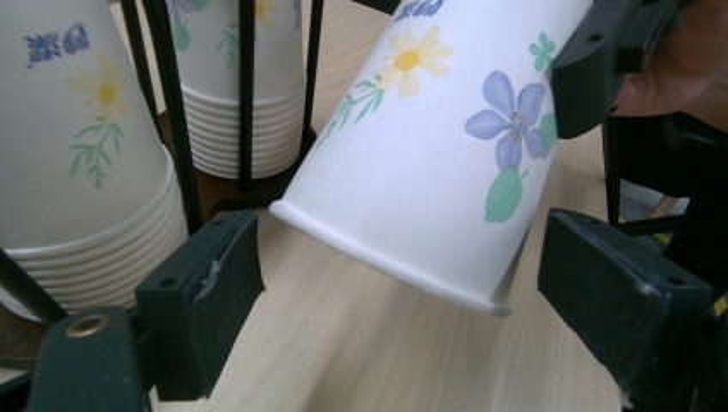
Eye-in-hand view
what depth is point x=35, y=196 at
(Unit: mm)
103 millimeters
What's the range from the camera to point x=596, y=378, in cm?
18.9 centimeters
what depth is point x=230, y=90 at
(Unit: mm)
176 millimeters
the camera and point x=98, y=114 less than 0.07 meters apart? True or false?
false
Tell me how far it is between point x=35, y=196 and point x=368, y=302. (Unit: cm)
13.9 centimeters
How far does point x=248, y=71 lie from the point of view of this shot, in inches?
6.4 inches
